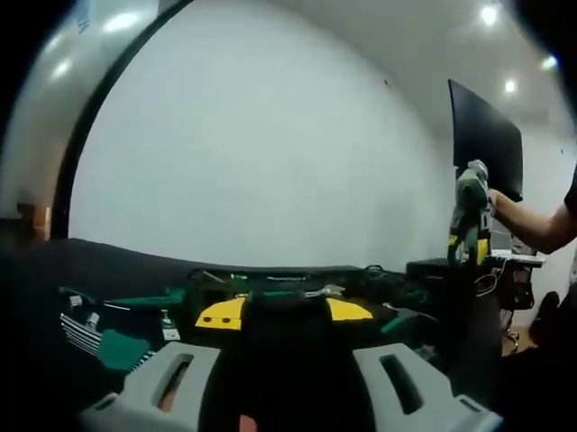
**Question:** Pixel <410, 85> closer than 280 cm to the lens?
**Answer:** Yes

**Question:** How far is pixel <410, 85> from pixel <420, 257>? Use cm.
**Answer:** Approx. 166.2 cm

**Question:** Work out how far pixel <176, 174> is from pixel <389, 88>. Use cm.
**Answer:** Approx. 168.3 cm

